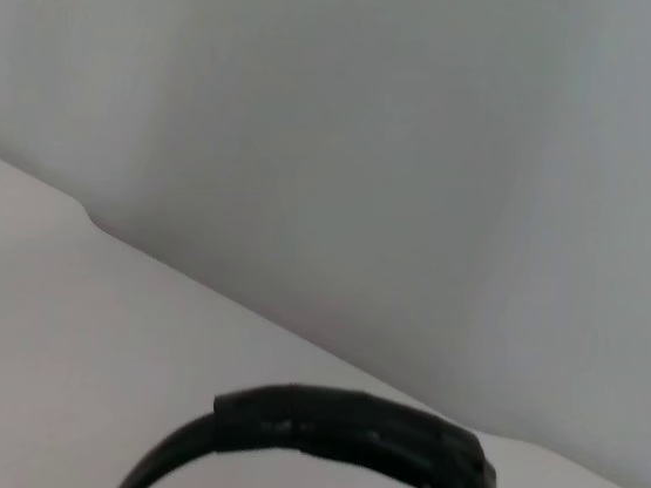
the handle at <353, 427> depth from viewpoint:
0.141 meters.
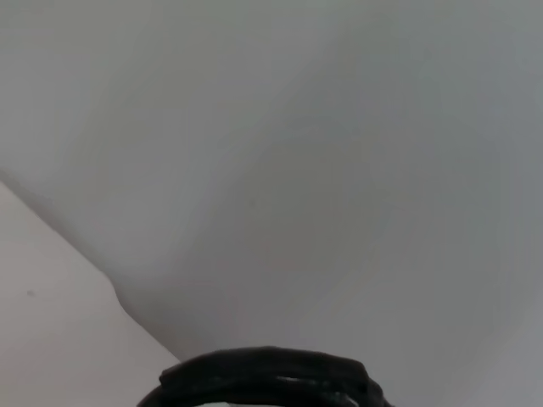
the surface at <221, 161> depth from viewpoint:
0.514 meters.
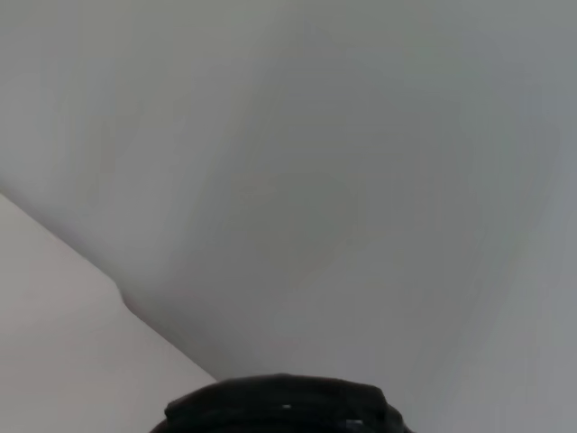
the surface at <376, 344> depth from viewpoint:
0.460 meters.
